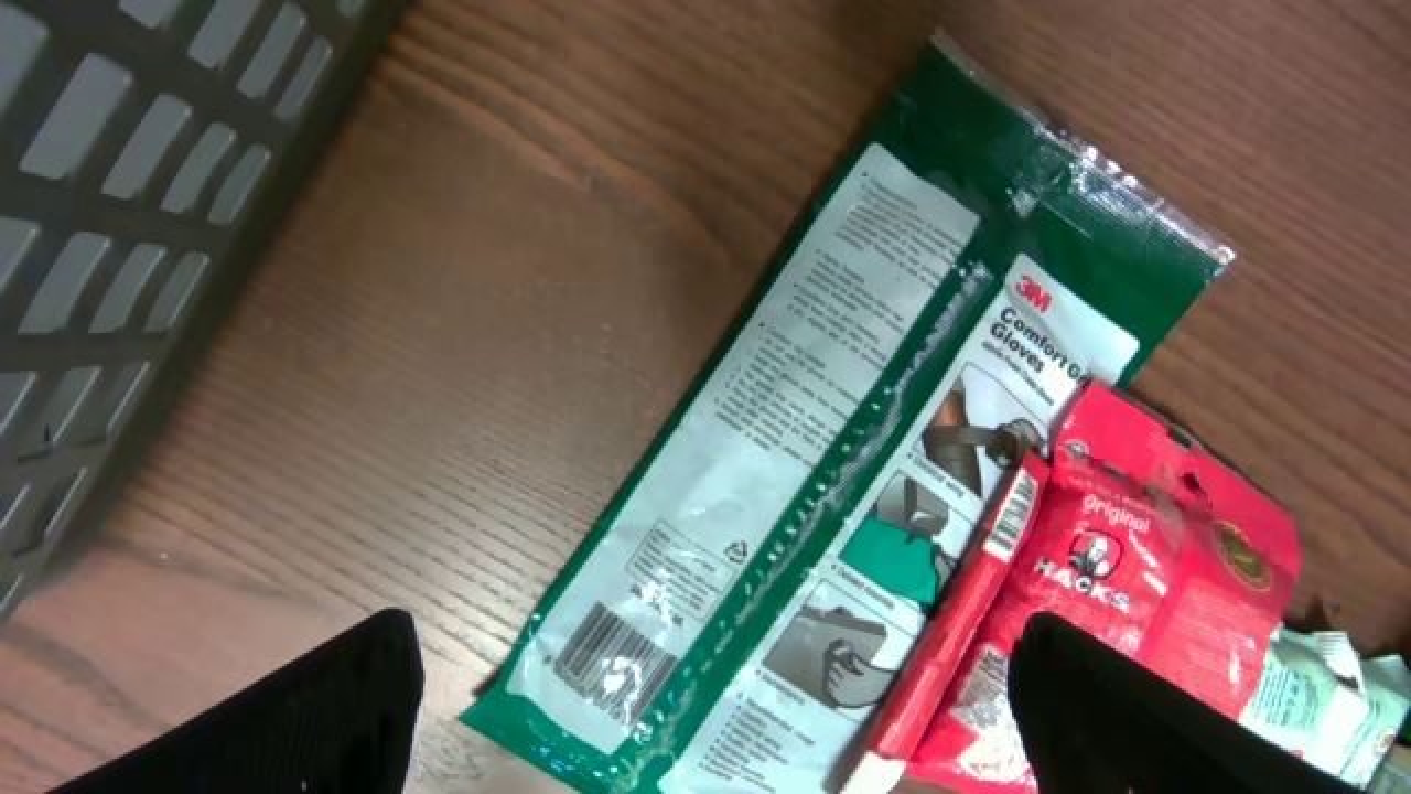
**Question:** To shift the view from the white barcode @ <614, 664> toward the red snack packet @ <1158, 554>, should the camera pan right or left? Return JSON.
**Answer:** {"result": "right"}

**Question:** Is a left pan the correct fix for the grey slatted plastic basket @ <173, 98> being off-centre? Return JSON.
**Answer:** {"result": "yes"}

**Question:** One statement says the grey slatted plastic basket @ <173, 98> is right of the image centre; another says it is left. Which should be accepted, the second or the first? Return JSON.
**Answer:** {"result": "the second"}

